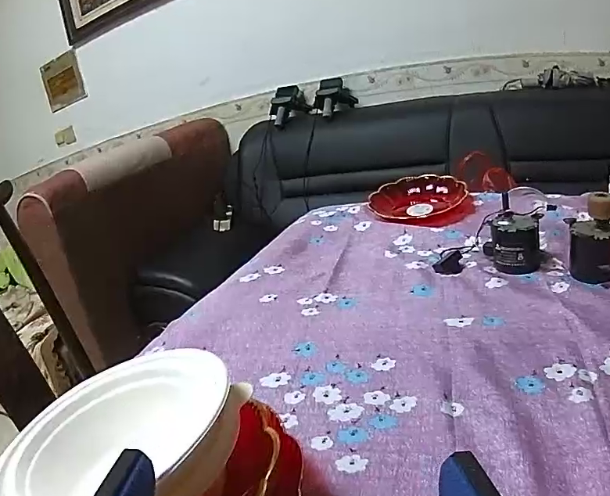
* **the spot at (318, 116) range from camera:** 1.78 m
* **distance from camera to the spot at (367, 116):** 1.68 m
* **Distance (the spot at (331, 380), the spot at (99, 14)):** 2.35 m
